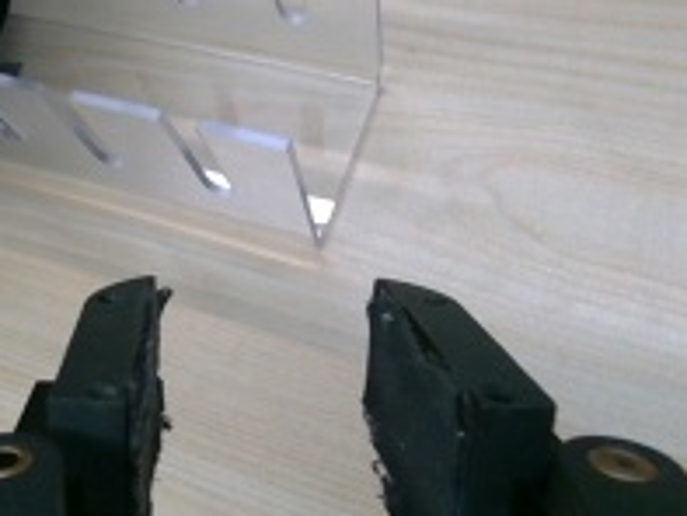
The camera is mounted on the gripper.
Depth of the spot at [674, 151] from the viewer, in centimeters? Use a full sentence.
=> In camera coordinates, the spot at [674, 151] has a depth of 25.0cm.
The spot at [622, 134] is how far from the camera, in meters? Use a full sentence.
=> The spot at [622, 134] has a depth from the camera of 0.254m.
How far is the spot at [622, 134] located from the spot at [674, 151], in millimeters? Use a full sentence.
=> Between the spot at [622, 134] and the spot at [674, 151], the distance is 15mm.
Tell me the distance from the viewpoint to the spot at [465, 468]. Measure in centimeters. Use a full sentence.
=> The camera sees the spot at [465, 468] at a depth of 7.7cm.
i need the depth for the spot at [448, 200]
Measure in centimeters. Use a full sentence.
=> Looking through the camera, the spot at [448, 200] is about 25.1cm away.
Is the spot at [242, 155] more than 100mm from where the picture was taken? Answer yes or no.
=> Yes.
